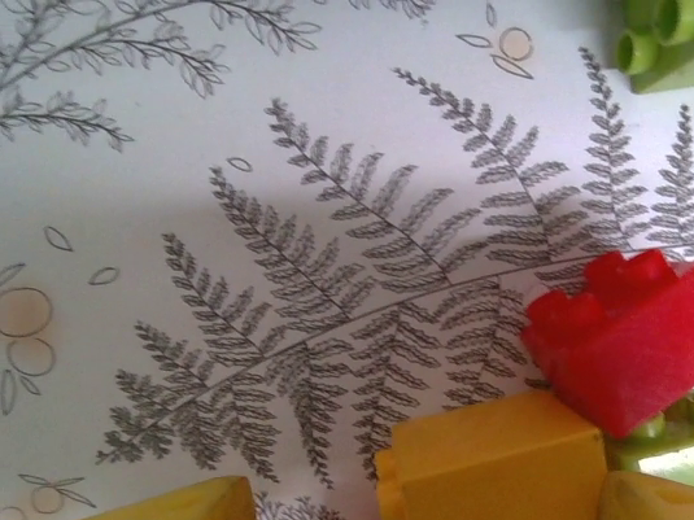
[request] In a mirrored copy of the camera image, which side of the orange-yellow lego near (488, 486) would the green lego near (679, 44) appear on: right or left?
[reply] left
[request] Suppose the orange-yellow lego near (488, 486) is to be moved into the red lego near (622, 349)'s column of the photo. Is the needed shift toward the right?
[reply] yes
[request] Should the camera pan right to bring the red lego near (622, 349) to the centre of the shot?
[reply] yes
